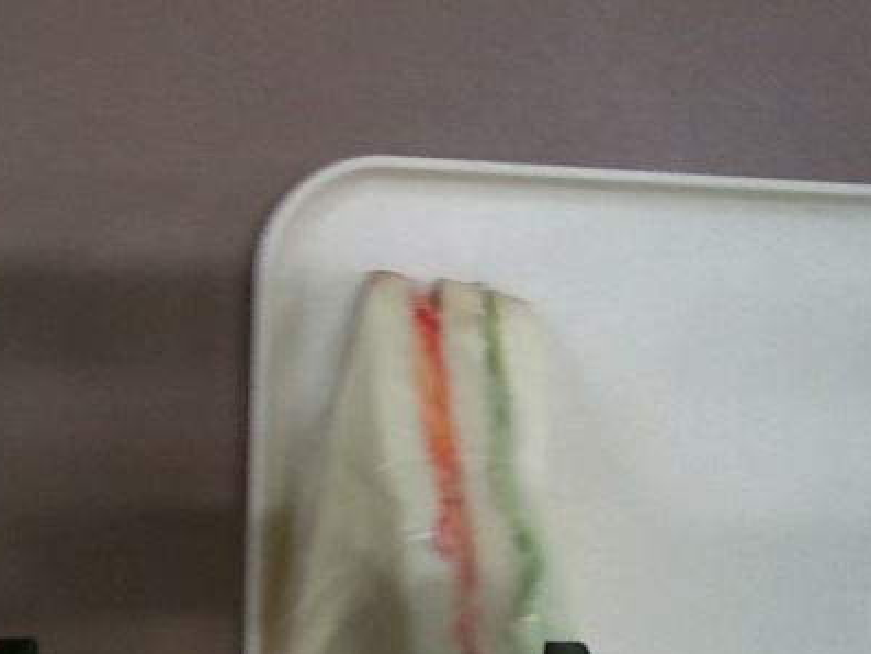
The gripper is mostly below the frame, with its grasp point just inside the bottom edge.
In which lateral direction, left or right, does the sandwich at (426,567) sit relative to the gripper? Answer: Right for the sandwich at (426,567).
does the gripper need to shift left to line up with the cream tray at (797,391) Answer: No.
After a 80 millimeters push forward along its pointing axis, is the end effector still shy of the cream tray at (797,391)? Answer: Yes.
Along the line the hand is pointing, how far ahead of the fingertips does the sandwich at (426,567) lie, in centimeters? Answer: 2.6 centimeters along the approach axis.
